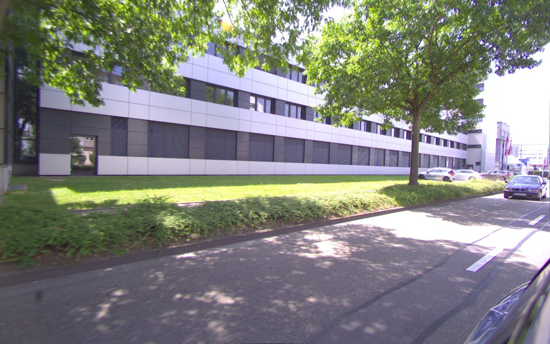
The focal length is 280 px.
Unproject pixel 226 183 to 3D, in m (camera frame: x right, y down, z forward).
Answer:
(-2.41, 0.74, 15.17)

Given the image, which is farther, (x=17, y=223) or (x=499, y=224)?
(x=499, y=224)

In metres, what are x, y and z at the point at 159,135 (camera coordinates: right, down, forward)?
(-7.25, -2.05, 18.39)

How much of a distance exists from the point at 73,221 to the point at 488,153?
76.2m

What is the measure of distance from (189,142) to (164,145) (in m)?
1.69

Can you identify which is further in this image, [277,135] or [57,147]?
[277,135]

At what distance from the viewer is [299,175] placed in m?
24.4

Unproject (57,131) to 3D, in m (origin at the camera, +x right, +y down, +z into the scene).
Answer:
(-11.19, -1.86, 14.85)

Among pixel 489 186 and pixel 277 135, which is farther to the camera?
pixel 277 135

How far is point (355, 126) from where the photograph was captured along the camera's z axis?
3288 centimetres

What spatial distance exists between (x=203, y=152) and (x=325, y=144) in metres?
14.0

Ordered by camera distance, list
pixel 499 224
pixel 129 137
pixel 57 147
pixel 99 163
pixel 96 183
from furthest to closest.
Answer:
pixel 129 137
pixel 99 163
pixel 57 147
pixel 96 183
pixel 499 224

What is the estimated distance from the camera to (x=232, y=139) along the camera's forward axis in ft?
72.4

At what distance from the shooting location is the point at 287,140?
25.9 meters

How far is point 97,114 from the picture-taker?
630 inches

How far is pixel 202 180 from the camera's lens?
15775 millimetres

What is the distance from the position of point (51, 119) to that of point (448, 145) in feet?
195

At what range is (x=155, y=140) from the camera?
18274 millimetres

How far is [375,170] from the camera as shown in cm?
3581

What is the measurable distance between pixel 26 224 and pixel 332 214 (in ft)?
21.7

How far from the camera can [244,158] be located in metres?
22.7

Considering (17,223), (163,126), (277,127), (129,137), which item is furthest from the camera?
(277,127)

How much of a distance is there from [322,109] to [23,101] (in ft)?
52.6
